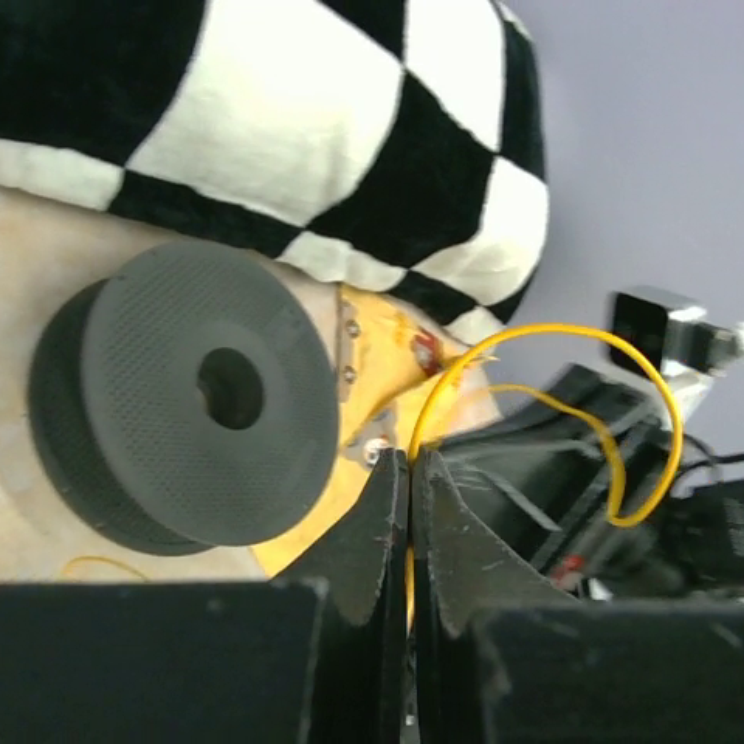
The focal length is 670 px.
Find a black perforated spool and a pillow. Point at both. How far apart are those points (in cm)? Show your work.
Black perforated spool: pixel (185, 419), depth ≈ 39.7 cm
Pillow: pixel (307, 130), depth ≈ 43.5 cm
Difference in the image plane ≈ 19.7 cm
Depth difference = 43.5 - 39.7 = 3.8 cm
Straight-line distance = √(difference in the image plane² + depth difference²) = √(19.7² + 3.8²) = 20.1 cm
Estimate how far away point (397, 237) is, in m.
0.575
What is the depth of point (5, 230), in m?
0.405
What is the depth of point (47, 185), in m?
0.394
